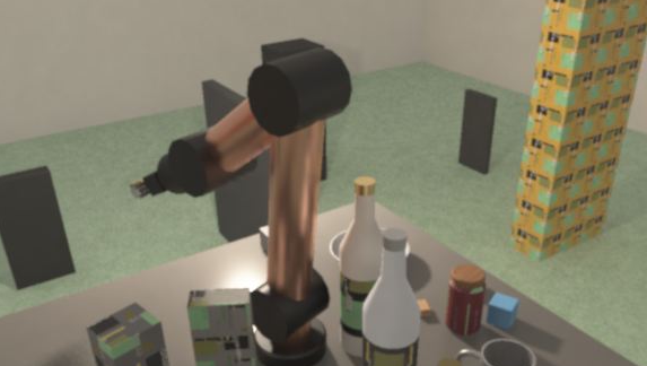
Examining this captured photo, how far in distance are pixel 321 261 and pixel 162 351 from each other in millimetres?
509

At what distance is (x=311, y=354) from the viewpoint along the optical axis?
95.4cm

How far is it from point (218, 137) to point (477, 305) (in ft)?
1.649

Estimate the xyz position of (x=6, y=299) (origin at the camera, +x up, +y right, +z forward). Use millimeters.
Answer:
(-458, -1245, 2354)

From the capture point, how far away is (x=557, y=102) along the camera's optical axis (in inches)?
89.19

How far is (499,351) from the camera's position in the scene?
0.914 m

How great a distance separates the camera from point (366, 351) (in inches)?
32.15

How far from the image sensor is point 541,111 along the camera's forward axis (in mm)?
2335

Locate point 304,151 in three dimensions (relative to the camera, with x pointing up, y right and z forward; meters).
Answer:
(0.040, -0.025, 0.796)

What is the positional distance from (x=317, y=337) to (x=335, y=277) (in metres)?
0.227

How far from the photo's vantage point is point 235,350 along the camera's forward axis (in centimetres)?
84.5

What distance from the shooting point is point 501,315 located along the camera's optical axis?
1042 millimetres

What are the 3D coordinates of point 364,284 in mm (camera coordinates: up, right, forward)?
(-155, 62, 928)

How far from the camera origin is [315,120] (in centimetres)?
77.4

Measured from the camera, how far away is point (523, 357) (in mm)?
898
